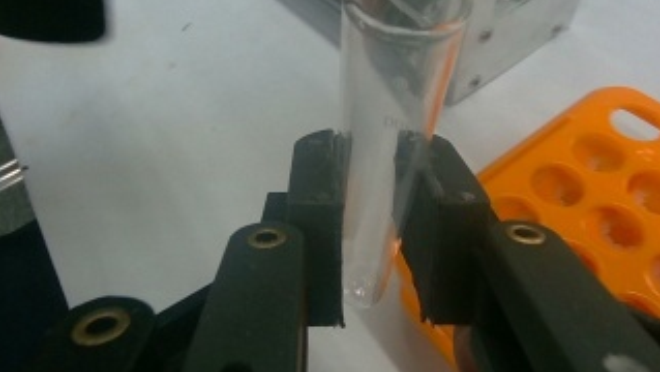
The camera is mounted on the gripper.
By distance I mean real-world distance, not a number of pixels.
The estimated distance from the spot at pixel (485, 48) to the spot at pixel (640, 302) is 142 mm.
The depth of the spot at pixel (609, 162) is 162 mm.
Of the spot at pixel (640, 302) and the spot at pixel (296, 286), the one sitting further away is the spot at pixel (640, 302).
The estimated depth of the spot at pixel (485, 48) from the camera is 227 mm.
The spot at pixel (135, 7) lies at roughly 334 mm from the camera.
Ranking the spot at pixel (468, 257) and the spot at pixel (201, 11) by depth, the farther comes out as the spot at pixel (201, 11).
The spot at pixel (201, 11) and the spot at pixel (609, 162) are 278 mm apart.
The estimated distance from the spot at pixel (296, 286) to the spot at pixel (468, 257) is 33 mm.
